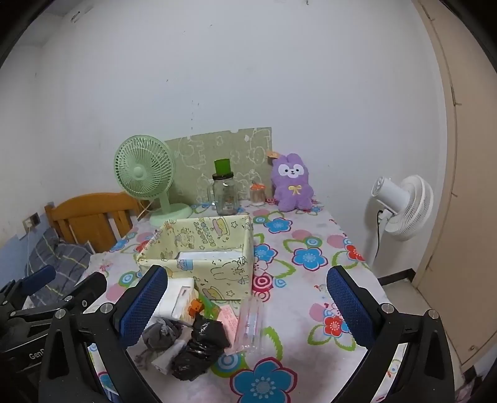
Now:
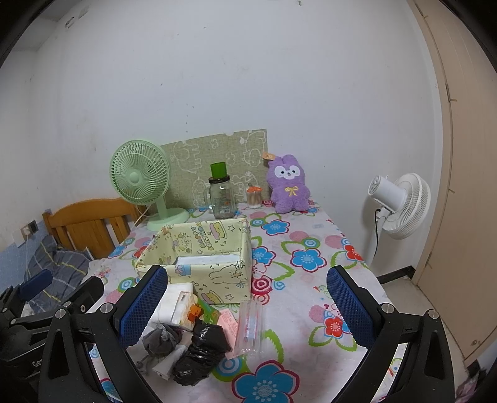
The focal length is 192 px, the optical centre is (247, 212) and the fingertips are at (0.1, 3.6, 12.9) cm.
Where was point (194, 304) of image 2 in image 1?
[195, 299]
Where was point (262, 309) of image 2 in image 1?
[263, 306]
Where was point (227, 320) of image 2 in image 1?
[227, 316]
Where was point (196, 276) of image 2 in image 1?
[197, 271]
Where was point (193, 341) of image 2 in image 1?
[193, 336]
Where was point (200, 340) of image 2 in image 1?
[200, 335]
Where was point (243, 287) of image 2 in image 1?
[244, 284]
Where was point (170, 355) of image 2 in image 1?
[169, 350]
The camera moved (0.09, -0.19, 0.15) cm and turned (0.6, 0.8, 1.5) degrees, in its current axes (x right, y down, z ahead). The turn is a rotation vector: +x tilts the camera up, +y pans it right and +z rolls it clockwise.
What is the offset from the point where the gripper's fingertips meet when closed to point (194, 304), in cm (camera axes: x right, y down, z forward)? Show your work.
Match in image 1: (195, 299)
Lens distortion: too large to triangulate
Depth ≈ 23.9 cm
Right of the camera ≈ -7.3 cm
Down from the camera ≈ 12.9 cm
Offset = (right, down, depth) − fingertips = (-7.3, 12.9, 23.9) − (0.1, 3.6, 12.9) = (-7.4, 9.3, 11.0) cm
If I closed now, would that point be between the fingertips? no
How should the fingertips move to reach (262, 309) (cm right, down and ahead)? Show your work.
Match in image 1: (263, 306)
Lens distortion: small
Corrected for the turn = (263, 306) rotated by (-0.6, -0.8, -1.5) degrees = (263, 308)
Shift in x = 263 − 262 = 1 px, too small to triangulate
Depth ≈ 29.4 cm
Right of the camera ≈ 2.6 cm
Down from the camera ≈ 16.4 cm
Offset = (right, down, depth) − fingertips = (2.6, 16.4, 29.4) − (0.1, 3.6, 12.9) = (2.5, 12.8, 16.5) cm
If I closed now, would that point be between the fingertips? no
